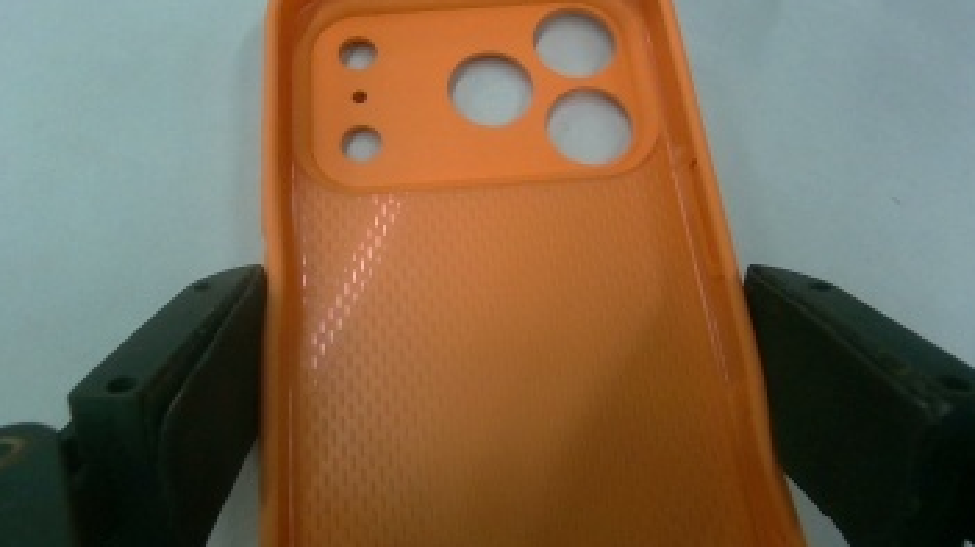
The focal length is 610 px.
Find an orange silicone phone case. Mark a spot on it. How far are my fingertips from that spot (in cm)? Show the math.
Where the fingertips would meet: pixel (497, 304), depth ≈ 11.4 cm
Orange silicone phone case: pixel (515, 428), depth ≈ 8.7 cm
Forward = object depth − fingertip depth = 8.7 − 11.4 = -2.7 cm
Right of the fingertips ≈ 0.0 cm
Down from the fingertips ≈ 1.6 cm
Distance = √(forward² + right² + down²) = √((-2.7)² + 0.0² + 1.6²) = 3.1 cm
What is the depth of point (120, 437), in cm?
6.0
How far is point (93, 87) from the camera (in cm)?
12.1
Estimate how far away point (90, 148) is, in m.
0.116
